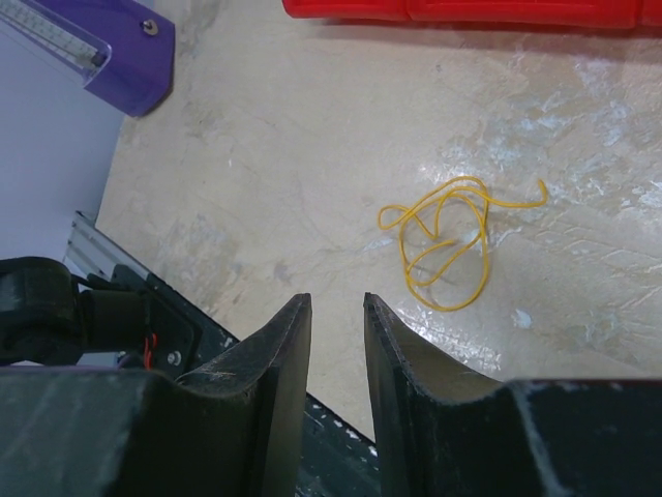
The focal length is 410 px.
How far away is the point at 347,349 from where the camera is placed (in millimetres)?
278

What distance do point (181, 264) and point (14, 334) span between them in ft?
0.491

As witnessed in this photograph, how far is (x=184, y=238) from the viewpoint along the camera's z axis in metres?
0.427

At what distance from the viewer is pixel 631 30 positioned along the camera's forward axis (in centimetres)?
19.4

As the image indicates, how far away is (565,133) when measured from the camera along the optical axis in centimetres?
20.8

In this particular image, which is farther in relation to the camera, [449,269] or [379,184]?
[379,184]

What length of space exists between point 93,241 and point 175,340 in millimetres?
284

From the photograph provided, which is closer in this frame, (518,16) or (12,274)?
(518,16)

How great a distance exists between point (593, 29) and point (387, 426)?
0.228 metres

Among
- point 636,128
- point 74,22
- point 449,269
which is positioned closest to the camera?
point 636,128

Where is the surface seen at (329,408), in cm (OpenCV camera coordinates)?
(-0.7, 10.6, 28.1)

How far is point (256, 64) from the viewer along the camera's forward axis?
15.19 inches

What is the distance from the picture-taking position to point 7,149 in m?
0.539

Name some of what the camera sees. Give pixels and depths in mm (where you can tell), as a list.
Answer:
- curled cable (447, 250)
- table (311, 155): 323 mm

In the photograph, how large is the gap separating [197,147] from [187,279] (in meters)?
0.141

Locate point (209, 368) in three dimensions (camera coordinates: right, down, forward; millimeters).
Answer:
(-26, 23, 82)

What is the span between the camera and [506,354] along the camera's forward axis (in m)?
0.213

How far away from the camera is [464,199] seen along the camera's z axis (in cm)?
23.8
